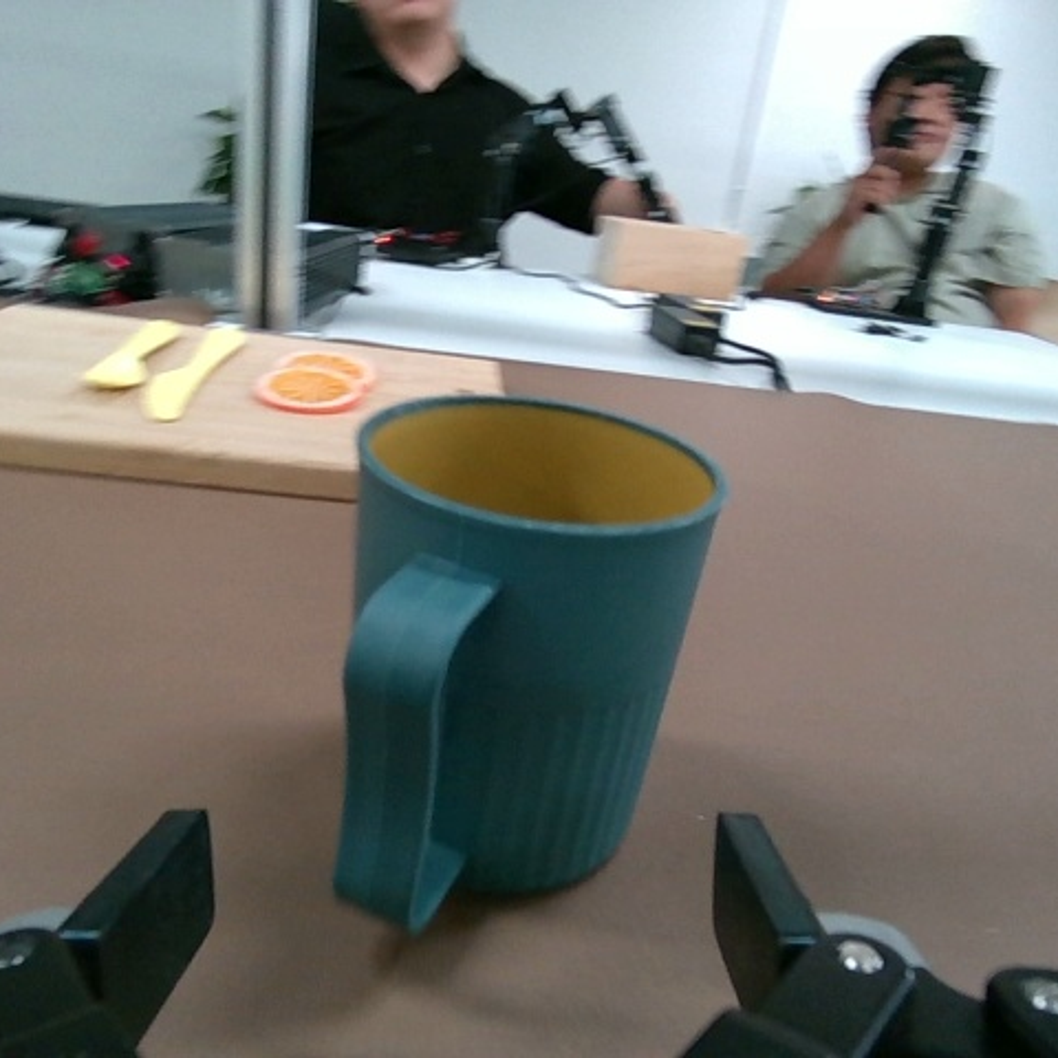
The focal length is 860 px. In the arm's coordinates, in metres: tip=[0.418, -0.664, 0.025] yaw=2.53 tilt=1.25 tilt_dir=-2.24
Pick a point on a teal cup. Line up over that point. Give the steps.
Teal cup: pixel (536, 530)
Where the gripper would land: (447, 967)
Error right in the image ≈ 0.005 m
Error up in the image ≈ 0.016 m
Image right, in the arm's axes = (cos(yaw), sin(yaw)) = (cos(2.53), sin(2.53)) = (-0.819, 0.574)
Image up, in the arm's axes = (-sin(yaw), cos(yaw)) = (-0.574, -0.819)
Move = error right · image right + error up · image up = 0.005 · (-0.819, 0.574) + 0.016 · (-0.574, -0.819) = (-0.013, -0.010) m
Target = tip + move = (0.418, -0.664) + (-0.013, -0.010) = (0.405, -0.674) m
Distance to move = √((-0.013)² + (-0.010)²) = 0.016 m
Lined up before the move (within 0.02 m)? 0.016 < 0.02, so yes
